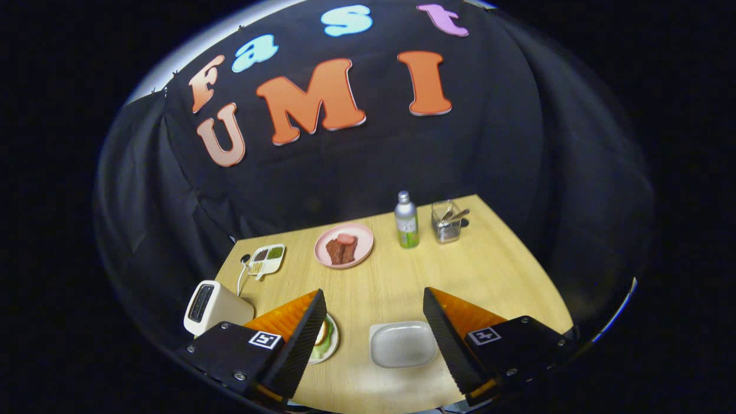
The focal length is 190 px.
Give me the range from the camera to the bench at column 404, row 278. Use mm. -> 473 mm
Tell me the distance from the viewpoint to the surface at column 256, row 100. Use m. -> 0.585 m
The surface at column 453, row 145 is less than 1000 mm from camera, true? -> Yes
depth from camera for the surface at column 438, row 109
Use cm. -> 58.8 cm
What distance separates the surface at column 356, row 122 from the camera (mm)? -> 638 mm
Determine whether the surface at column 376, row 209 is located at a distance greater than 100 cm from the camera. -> No
